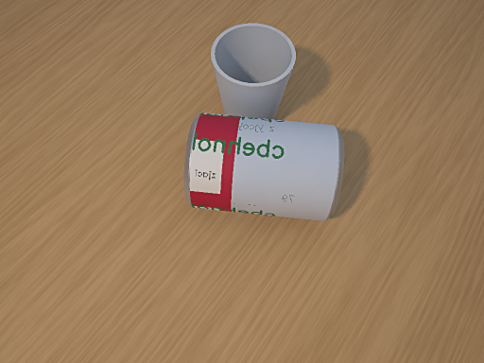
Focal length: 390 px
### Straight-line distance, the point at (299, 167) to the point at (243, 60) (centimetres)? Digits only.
12.6

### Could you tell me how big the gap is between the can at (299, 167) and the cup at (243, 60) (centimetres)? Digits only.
0.9

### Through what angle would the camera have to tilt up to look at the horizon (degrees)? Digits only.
63

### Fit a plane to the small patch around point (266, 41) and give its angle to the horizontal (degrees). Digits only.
83

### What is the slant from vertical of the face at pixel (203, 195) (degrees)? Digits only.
20

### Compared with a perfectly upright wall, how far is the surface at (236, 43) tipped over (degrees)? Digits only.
7

